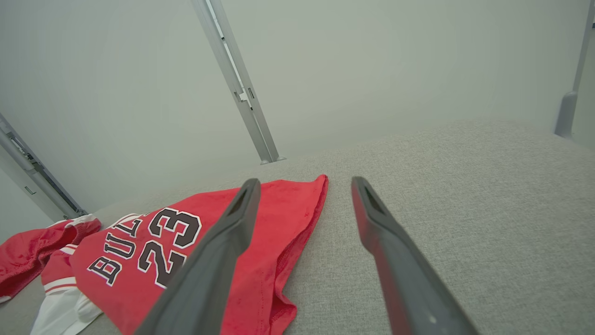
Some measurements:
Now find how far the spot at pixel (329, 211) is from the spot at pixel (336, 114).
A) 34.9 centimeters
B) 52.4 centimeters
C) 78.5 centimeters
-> B
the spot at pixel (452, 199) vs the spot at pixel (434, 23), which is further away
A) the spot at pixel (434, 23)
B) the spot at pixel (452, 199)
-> A
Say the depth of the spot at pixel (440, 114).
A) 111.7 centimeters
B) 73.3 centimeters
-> B
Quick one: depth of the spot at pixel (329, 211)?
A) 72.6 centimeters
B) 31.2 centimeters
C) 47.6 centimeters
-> B
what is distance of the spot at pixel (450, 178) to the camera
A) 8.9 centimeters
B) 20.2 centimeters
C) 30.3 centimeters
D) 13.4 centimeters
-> C
